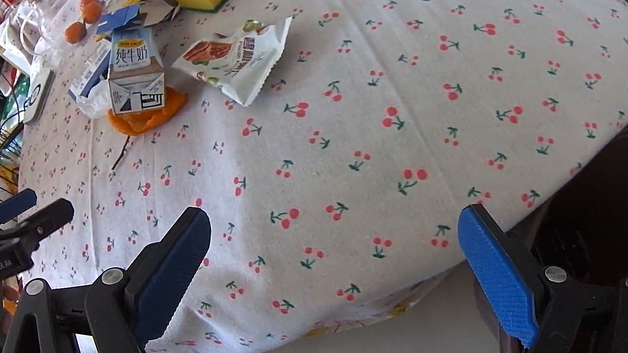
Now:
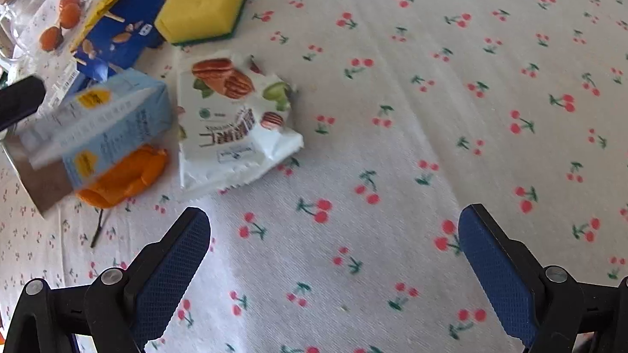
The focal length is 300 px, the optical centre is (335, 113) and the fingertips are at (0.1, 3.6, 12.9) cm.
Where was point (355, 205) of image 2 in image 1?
[324, 103]
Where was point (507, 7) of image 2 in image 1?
out of view
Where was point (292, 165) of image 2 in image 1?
[281, 84]
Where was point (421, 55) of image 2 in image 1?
[373, 7]
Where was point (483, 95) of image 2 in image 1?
[418, 28]
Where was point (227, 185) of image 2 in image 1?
[233, 103]
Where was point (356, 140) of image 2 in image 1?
[326, 63]
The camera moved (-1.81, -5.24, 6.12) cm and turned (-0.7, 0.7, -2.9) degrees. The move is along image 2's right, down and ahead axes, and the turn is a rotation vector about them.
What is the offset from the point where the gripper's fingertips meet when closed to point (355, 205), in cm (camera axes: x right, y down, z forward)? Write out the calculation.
In image 1: (324, 103)
Lens distortion: small
Without the rotation = (324, 103) rotated by (0.7, -0.7, 2.9) degrees = (321, 99)
Disparity in y = 99 - 205 = -106 px
Pixels from centre = 99 - 113 = -14 px
Depth = (focal length * move down - pixels from centre * move ahead) / disparity = (300 * (-5.24) - (-14) * 6.12) / (-106) = (-1572 - (-85.68)) / (-106) = -1486.32 / (-106) = 14.0 cm
Right of the camera: about 1.0 cm
Down from the camera: about 4.5 cm
Offset = (right, down, depth) - fingertips = (1.0, 4.5, 14.0) - (0.1, 3.6, 12.9) = (0.9, 0.9, 1.1) cm
Would closing now pinch that exact spot? maybe
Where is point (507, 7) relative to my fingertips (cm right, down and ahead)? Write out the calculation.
In image 1: out of view, so can't triangulate
Depth: about 17.3 cm
Right of the camera: about 11.9 cm
Down from the camera: about -7.3 cm
Offset = (right, down, depth) - fingertips = (11.9, -7.3, 17.3) - (0.1, 3.6, 12.9) = (11.8, -10.9, 4.4) cm
Would closing now pinch that exact spot? no
